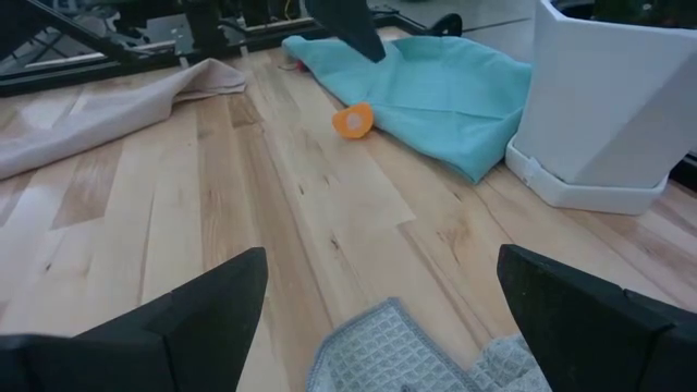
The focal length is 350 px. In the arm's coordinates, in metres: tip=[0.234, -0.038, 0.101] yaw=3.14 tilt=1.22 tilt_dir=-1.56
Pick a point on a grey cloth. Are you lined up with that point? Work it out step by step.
Grey cloth: at (378, 355)
Spot straight below the gripper: below the image
Error right in the image ~ 0.002 m
Error up in the image ~ 0.021 m
Image right, in the arm's axes = (cos(yaw), sin(yaw)) = (cos(3.14), sin(3.14)) = (-1.000, 0.002)
Image up, in the arm's axes = (-sin(yaw), cos(yaw)) = (-0.002, -1.000)
Move = error right * image right + error up * image up = 0.002 * (-1.000, 0.002) + 0.021 * (-0.002, -1.000) = (-0.002, -0.021) m
Target = tip + move = (0.234, -0.038) + (-0.002, -0.021) = (0.232, -0.059) m
Distance to move = sqrt((-0.002)**2 + (-0.021)**2) = 0.021 m
Lined up (within 0.02 m)? 0.021 >= 0.02, so no
